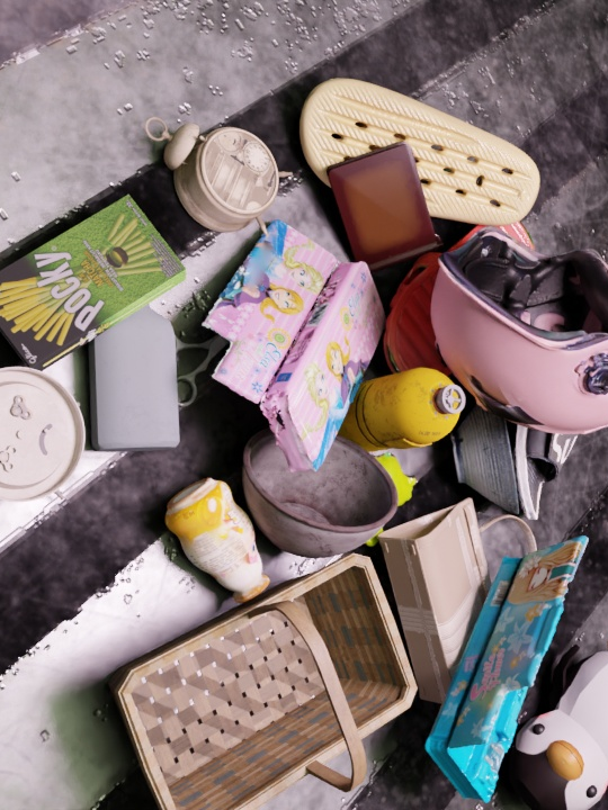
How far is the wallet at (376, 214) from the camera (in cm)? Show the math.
Edges: (366, 153), (401, 261)
True size ~ 11.3 cm
Apparent size = sqrt((401 - 366)**2 + (261 - 153)**2) = 114 px
Focal length ~ 1030 px
Distance = focal length * true size / apparent size = 1030 * 11.3 / 114 = 102.1 cm
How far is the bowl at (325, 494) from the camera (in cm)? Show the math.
Edges: (243, 493), (396, 493)
True size ~ 13.8 cm
Apparent size = 396 - 243 = 153 px
Distance = focal length * true size / apparent size = 1030 * 13.8 / 153 = 92.9 cm
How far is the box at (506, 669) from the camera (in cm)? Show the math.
Edges: (562, 541), (464, 798)
True size ~ 26.0 cm
Apparent size = sqrt((562 - 464)**2 + (798 - 541)**2) = 275 px
Distance = focal length * true size / apparent size = 1030 * 26.0 / 275 = 97.4 cm
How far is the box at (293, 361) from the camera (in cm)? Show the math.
Edges: (368, 267), (279, 445)
True size ~ 18.1 cm
Apparent size = sqrt((368 - 279)**2 + (445 - 267)**2) = 199 px
Distance = focal length * true size / apparent size = 1030 * 18.1 / 199 = 93.7 cm
